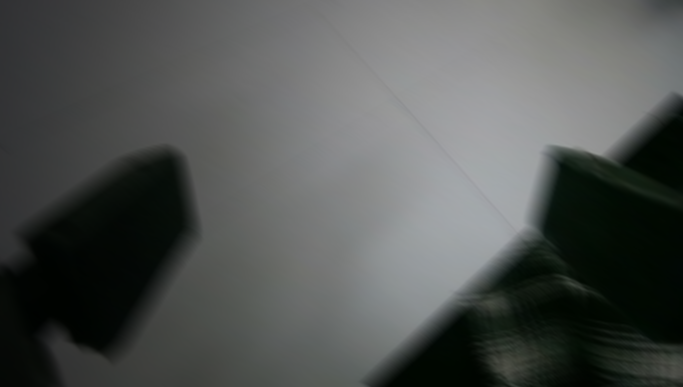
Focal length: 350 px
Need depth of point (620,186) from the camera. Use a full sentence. The distance from the camera to point (620,186) comes out to 6.2 cm.
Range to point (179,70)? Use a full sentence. Point (179,70) sits 20.6 cm from the camera.
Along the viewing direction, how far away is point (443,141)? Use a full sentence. Measured from the camera, point (443,141) is 21.3 cm away.
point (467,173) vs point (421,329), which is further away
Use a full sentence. Depth comparison of point (467,173) and point (421,329): the farther is point (467,173).
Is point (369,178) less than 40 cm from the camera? yes
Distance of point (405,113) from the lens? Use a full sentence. Seen from the camera, point (405,113) lies at a depth of 21.7 cm.
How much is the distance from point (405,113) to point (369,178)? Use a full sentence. Measured point to point, point (405,113) and point (369,178) are 5.1 cm apart.
